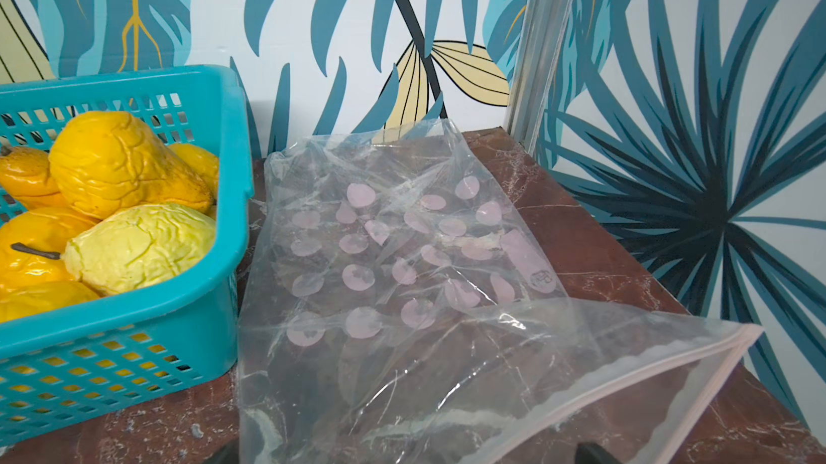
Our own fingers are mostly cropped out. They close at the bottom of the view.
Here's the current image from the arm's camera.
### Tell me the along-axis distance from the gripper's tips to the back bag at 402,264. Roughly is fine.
Around 19 centimetres to go.

